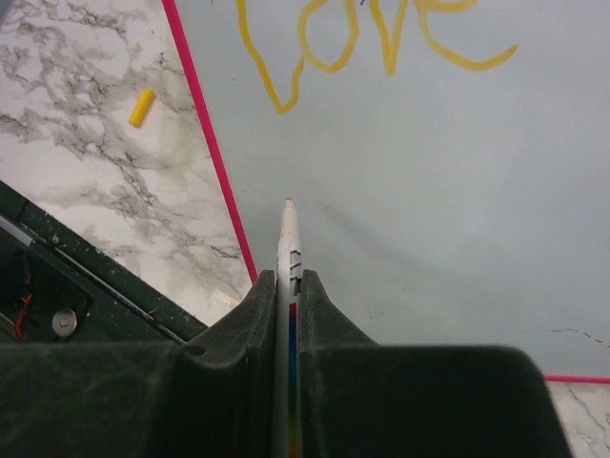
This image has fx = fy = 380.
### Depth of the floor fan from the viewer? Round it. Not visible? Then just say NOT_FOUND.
NOT_FOUND

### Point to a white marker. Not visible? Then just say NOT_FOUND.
(287, 250)

